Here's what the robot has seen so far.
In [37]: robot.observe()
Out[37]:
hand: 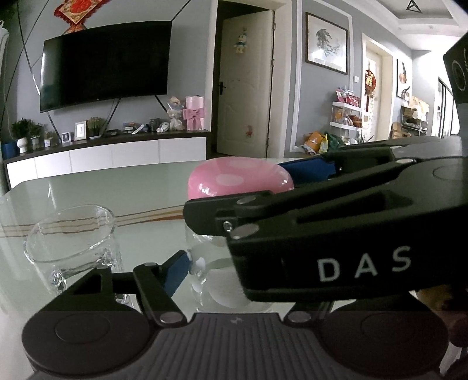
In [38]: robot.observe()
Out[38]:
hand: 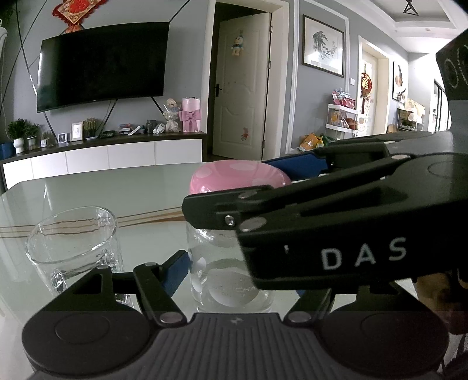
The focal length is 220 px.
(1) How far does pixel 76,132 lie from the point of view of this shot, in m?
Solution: 1.40 m.
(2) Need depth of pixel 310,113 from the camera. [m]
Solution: 2.27 m.
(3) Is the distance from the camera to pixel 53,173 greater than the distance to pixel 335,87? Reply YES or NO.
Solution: NO.
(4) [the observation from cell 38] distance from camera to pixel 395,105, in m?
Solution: 2.79 m.
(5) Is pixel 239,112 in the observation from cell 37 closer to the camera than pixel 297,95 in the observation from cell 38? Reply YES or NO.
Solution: NO.
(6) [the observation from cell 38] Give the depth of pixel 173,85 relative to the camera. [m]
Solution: 1.67 m.
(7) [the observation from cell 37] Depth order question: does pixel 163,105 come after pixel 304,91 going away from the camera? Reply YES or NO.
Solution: NO.
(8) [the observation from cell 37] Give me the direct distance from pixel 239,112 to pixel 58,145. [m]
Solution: 2.12 m.
